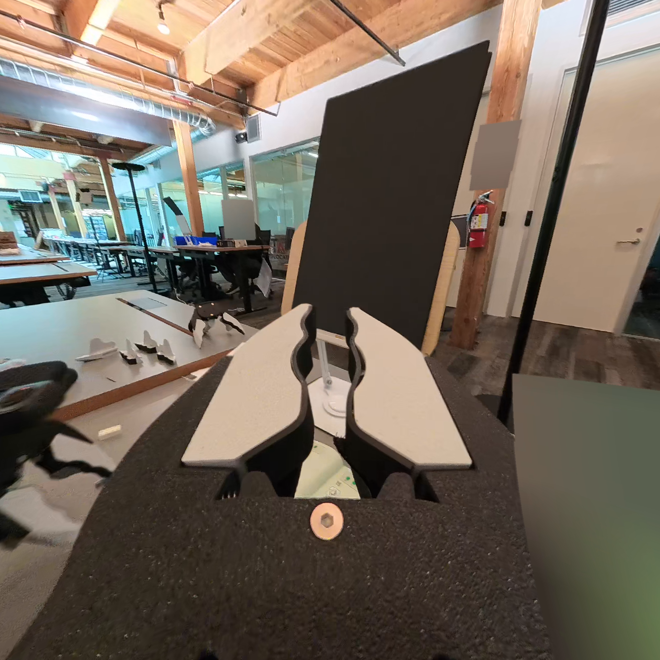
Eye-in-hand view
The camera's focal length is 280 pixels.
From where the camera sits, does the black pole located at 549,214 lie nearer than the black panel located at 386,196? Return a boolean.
False

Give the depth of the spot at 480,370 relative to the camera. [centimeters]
213.1

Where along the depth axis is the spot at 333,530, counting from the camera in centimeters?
5.0

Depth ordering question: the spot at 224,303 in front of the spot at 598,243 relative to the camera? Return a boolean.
False

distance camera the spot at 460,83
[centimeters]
39.3

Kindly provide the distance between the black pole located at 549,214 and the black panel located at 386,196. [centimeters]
108.7

